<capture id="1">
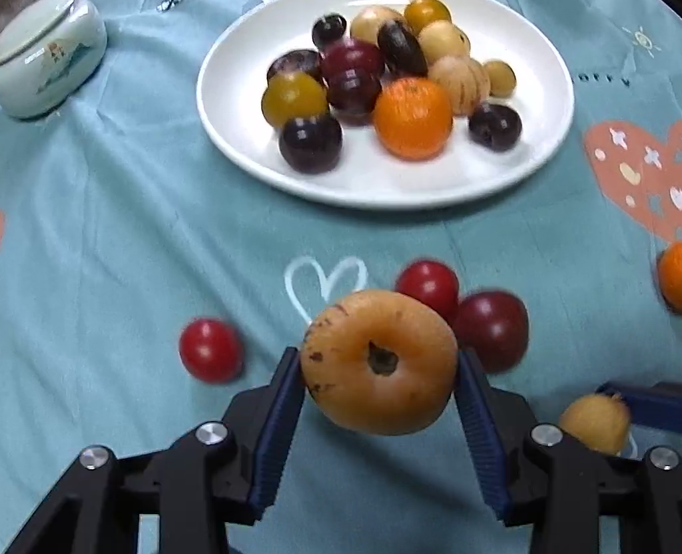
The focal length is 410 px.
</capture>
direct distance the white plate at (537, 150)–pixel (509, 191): 3 centimeters.
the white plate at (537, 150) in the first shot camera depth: 21 centimeters.
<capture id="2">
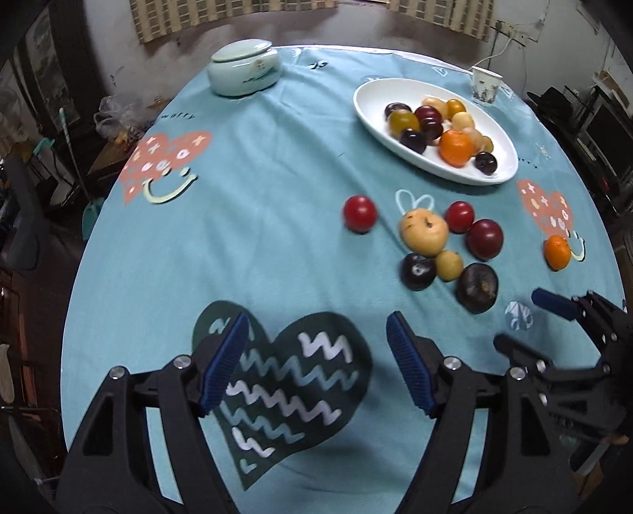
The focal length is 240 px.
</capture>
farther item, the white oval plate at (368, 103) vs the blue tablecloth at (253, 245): The white oval plate.
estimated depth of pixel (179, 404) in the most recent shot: 5 centimeters.
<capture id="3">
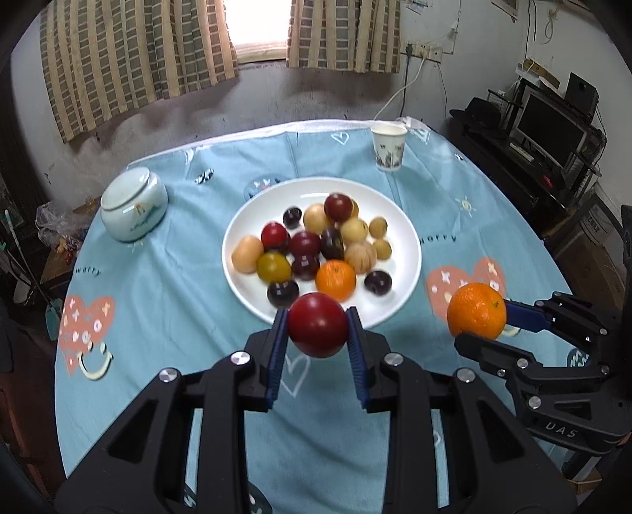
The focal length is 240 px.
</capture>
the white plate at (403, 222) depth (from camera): 33 centimeters.
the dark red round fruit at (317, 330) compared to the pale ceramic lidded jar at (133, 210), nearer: The dark red round fruit.
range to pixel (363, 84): 90 centimeters.
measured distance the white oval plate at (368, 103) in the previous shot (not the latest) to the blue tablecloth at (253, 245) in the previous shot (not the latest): 26 centimeters.
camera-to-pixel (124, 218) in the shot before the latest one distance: 22 centimeters.
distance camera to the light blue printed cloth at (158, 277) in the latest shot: 29 centimeters.
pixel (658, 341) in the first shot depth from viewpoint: 18 centimeters.
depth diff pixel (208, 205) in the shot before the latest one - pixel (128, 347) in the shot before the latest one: 7 centimeters.
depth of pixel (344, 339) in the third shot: 11 centimeters.
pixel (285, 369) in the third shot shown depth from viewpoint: 23 centimeters.
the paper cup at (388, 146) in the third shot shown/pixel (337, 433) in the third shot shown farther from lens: The paper cup at (388, 146) in the third shot shown.
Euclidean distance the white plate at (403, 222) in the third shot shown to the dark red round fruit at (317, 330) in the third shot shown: 27 centimeters.
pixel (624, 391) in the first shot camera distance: 12 centimeters.
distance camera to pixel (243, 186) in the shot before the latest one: 24 centimeters.
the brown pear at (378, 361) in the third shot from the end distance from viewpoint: 11 centimeters.
